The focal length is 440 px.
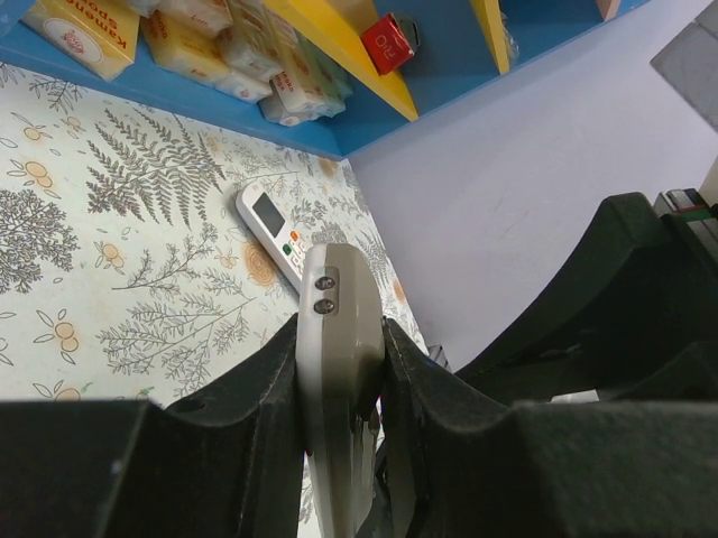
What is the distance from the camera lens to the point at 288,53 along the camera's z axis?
47.6 cm

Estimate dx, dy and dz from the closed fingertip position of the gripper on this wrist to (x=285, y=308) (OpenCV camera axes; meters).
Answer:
(-0.061, 0.016, 0.274)

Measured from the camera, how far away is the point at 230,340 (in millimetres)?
340

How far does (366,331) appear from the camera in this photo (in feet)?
0.355

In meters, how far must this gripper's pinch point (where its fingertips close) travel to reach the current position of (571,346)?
0.078

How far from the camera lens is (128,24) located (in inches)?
11.81

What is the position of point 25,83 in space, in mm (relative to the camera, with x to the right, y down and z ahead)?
(-196, -114, 262)

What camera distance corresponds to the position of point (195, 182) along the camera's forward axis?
371mm

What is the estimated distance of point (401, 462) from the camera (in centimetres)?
8.1

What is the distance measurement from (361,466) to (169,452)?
10.2 centimetres

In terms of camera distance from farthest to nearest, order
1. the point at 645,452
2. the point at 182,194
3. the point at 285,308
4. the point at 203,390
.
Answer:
1. the point at 285,308
2. the point at 182,194
3. the point at 203,390
4. the point at 645,452

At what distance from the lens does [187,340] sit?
0.996ft

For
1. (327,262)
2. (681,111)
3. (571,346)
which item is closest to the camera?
(327,262)

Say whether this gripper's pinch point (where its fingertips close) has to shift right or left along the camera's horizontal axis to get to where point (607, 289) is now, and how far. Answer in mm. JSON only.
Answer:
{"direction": "right", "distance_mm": 76}

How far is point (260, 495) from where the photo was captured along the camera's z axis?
6.5 centimetres

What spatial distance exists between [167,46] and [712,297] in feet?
1.269

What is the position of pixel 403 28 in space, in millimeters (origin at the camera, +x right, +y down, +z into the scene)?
(61, -282, 504)

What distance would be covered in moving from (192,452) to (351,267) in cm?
7.7

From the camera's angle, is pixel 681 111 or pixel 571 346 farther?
pixel 681 111

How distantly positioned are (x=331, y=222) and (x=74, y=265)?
0.373 meters

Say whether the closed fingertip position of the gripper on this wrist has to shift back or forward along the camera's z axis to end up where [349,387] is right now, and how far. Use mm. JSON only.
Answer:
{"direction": "back", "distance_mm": 48}

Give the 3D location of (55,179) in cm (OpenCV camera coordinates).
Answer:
(-17.4, -5.5, 25.7)

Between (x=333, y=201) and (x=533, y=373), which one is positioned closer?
(x=533, y=373)

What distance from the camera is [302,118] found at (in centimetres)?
53.5

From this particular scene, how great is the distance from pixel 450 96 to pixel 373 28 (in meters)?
0.201

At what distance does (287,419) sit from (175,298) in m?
0.243
